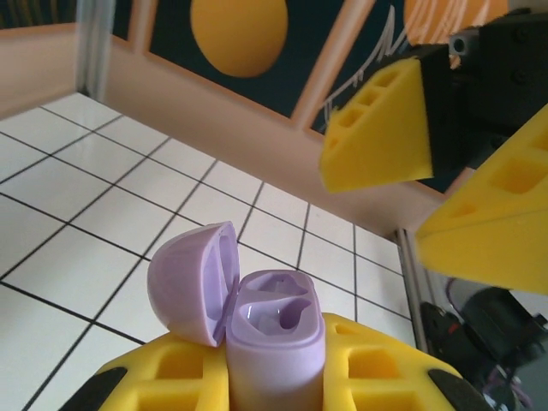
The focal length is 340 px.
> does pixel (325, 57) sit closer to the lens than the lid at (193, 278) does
no
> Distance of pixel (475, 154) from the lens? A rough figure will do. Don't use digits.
six inches
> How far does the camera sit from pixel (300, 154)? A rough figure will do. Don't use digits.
twenty-eight inches
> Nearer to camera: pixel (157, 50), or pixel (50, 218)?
pixel (50, 218)
